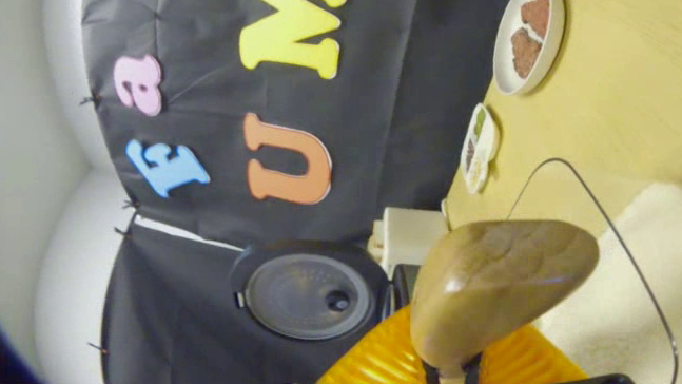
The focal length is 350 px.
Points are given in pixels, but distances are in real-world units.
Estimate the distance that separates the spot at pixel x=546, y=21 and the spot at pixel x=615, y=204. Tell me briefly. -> Roughly 0.346 metres in a straight line.
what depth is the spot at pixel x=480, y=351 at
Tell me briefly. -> Looks like 0.089 metres.
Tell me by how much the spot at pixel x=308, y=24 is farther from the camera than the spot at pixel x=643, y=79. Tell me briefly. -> That's about 0.560 metres.
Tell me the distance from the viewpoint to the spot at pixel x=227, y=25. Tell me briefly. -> Its depth is about 0.804 metres.
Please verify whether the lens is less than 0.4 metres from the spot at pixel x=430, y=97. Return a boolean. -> False
